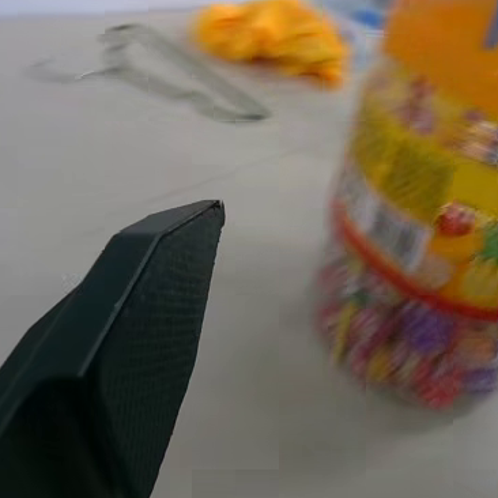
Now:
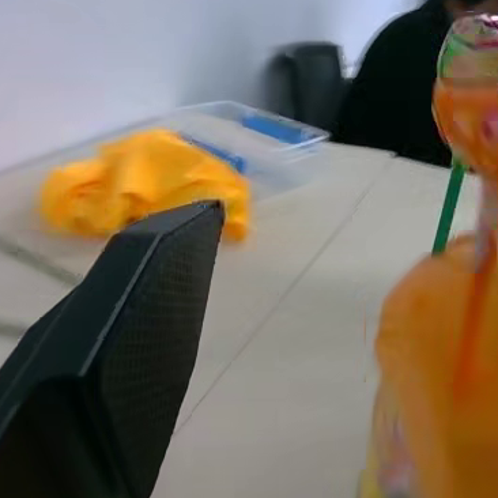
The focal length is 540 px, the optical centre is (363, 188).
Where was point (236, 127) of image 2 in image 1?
[349, 16]
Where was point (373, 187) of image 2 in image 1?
hidden
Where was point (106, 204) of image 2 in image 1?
[244, 34]
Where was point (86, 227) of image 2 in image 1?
[227, 48]
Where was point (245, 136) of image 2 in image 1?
[355, 23]
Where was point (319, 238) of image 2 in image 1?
hidden
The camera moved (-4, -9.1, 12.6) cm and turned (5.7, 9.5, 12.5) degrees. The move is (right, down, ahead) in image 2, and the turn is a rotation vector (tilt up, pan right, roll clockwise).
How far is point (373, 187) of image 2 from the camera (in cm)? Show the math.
Match in image 1: hidden, so can't triangulate
Estimated depth ≈ 74.9 cm
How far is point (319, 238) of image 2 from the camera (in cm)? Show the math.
Match in image 1: hidden, so can't triangulate
Estimated depth ≈ 59.3 cm
